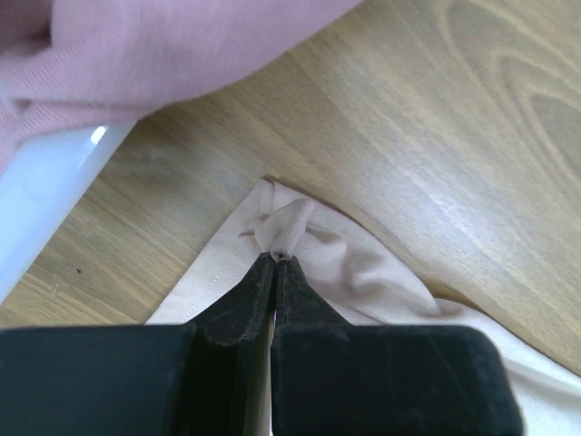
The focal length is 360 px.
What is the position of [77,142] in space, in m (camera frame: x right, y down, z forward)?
(-0.038, -0.014, 0.062)

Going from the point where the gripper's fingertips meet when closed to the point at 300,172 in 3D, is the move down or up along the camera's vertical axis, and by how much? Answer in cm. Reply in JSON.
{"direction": "up", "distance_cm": 4.1}

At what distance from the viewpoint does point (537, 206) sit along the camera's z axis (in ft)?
0.583

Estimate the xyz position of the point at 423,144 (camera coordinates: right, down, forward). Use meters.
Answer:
(0.062, -0.037, 0.168)

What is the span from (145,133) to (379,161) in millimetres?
112

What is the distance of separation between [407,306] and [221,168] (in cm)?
12.1

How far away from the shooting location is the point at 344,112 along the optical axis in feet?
0.538

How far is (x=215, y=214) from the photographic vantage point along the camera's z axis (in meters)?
0.178

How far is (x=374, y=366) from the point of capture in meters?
0.032

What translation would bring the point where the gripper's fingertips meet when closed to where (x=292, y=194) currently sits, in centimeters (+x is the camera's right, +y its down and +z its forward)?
(0.6, -3.0, 2.5)

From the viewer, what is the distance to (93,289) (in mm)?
191

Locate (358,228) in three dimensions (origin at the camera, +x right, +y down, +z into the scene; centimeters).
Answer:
(3.3, 0.3, 17.9)

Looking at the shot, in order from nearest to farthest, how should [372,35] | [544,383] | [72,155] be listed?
[72,155]
[372,35]
[544,383]

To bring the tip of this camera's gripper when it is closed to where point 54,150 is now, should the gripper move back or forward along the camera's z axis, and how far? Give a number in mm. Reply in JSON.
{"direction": "back", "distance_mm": 87}

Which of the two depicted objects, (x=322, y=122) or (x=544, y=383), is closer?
(x=322, y=122)

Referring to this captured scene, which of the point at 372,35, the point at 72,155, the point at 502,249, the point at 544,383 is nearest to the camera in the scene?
the point at 72,155

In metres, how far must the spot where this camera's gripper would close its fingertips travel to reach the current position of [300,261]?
0.034

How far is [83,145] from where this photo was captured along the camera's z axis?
2.46 inches

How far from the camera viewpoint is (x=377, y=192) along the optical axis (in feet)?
0.575

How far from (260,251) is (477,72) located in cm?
13.2

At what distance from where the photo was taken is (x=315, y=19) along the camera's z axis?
67 millimetres

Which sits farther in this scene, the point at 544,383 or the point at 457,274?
the point at 544,383

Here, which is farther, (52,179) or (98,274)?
(98,274)

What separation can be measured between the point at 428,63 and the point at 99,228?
7.00 inches

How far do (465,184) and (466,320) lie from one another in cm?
7.5

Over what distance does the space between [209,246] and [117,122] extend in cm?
12.6

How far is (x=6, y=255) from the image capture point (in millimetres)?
68
